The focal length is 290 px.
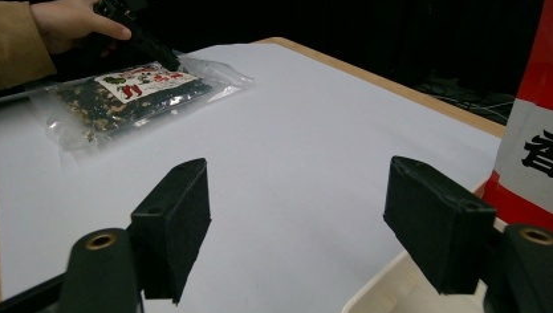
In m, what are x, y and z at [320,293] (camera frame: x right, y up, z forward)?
(0.032, -0.101, 0.211)

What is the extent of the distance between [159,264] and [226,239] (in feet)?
0.607

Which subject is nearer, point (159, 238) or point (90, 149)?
point (159, 238)

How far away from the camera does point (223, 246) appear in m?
0.242

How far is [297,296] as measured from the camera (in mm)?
210

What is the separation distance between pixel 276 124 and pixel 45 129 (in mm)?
300

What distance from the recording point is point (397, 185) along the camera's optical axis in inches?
3.62

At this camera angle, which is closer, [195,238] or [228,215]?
[195,238]

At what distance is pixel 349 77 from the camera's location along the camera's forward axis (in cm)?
49.6

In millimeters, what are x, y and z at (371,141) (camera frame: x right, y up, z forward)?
(118, 19, 357)

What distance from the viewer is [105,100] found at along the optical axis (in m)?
0.383

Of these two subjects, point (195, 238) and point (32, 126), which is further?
point (32, 126)

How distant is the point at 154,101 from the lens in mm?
393

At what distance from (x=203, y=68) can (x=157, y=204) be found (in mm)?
462

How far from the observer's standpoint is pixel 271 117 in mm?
396

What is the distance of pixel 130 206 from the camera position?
0.274 metres

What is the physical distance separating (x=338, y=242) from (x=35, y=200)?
29.3 cm

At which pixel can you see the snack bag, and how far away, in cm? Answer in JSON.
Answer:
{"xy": [125, 97], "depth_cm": 38.8}
